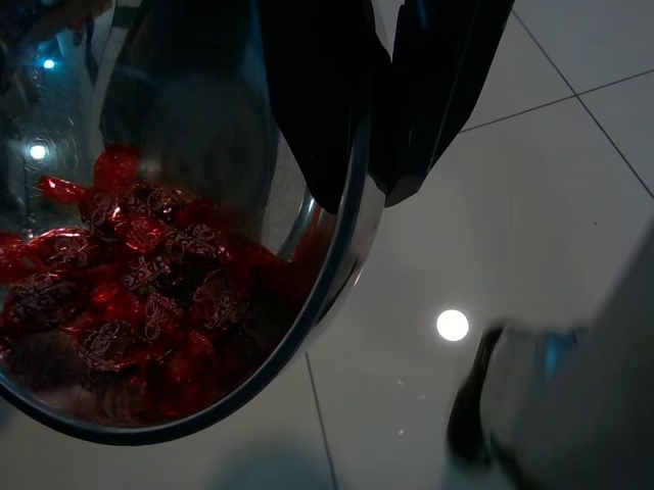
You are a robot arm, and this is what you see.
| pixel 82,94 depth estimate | 16.1 centimetres |
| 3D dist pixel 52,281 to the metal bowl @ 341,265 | 12.1 centimetres |
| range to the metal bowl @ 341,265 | 7.9 centimetres |
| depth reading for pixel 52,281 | 14.6 centimetres |
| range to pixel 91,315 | 14.4 centimetres |
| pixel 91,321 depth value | 14.3 centimetres |
